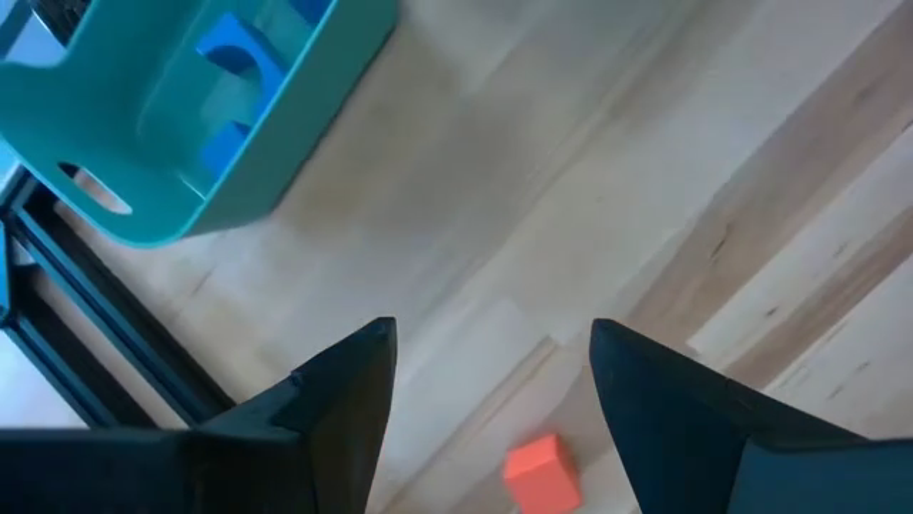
If this image were projected onto a see-through screen, is the teal bin @ <200, 130> on the left or right for viewers behind the screen?
[A] left
[B] right
-> B
Before grasping, the arm should get the teal bin @ <200, 130> into the image centre. Should the camera yaw right or left?
[A] right
[B] left
-> B
